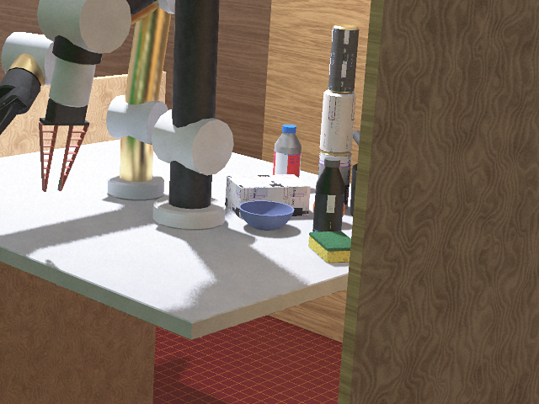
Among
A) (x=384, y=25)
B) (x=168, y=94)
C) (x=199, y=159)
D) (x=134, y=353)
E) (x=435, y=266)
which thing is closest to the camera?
(x=384, y=25)

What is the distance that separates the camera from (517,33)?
1.77 meters

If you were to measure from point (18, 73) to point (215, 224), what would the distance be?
468 millimetres

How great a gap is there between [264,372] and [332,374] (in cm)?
21.0

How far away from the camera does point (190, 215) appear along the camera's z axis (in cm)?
231.8

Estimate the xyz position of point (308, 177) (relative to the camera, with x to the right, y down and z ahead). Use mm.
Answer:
(89, -57, 2799)

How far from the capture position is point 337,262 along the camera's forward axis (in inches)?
86.18

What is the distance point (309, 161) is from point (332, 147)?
60.61 inches

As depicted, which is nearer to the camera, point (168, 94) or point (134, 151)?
point (134, 151)

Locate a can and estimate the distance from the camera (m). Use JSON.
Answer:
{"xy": [343, 59], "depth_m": 2.446}

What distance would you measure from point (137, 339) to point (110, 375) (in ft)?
0.40

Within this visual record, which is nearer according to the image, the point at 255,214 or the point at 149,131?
the point at 255,214

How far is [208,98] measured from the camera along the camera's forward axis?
2301mm

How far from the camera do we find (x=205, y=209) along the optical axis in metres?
2.35

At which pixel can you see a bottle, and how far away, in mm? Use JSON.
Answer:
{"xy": [329, 198], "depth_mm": 2281}

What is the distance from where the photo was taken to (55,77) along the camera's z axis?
6.732ft

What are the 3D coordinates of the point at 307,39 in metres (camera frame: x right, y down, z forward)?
(0.123, -0.525, 3.953)

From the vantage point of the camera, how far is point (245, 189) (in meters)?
2.42

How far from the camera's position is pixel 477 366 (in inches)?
74.88
